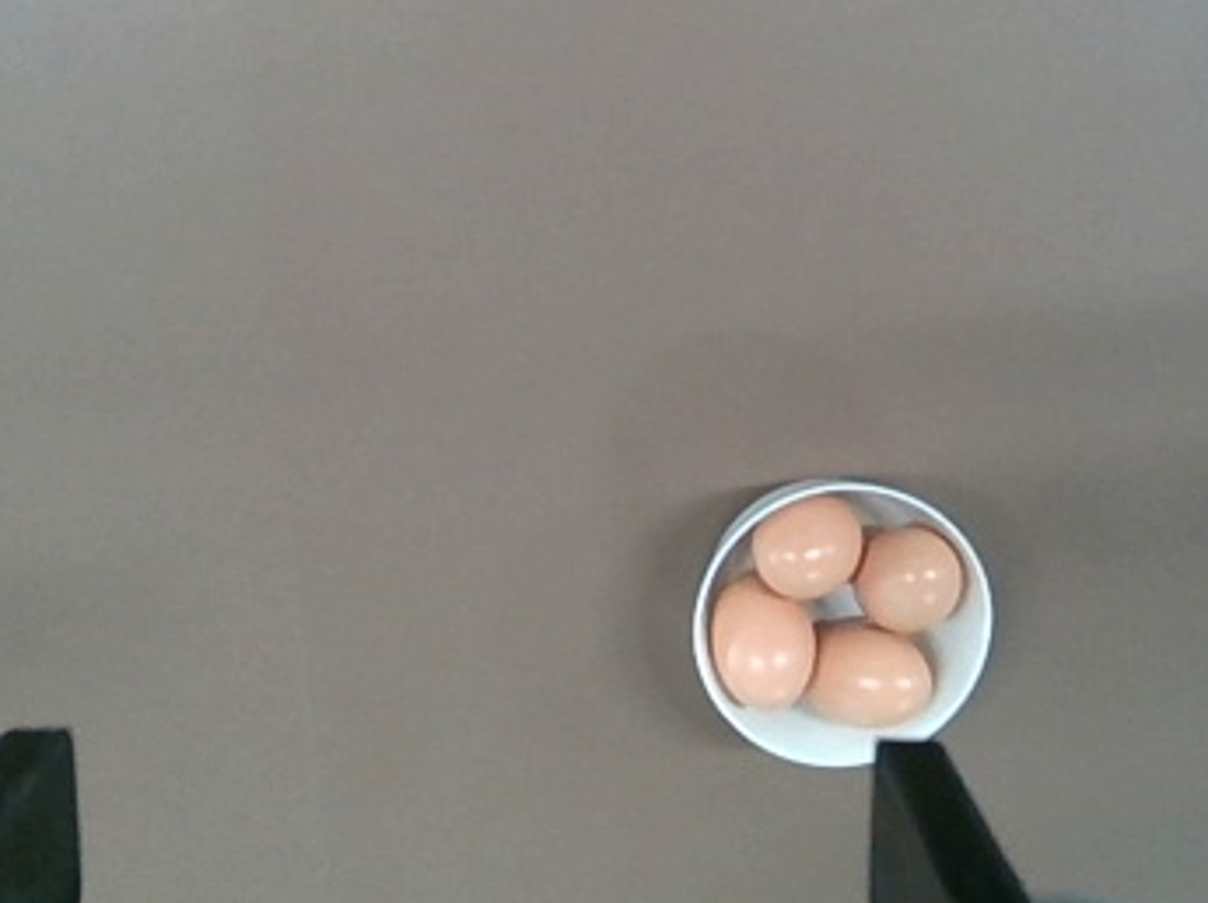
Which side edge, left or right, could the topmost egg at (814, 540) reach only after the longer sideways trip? Left
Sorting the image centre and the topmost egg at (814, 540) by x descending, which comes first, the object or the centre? The object
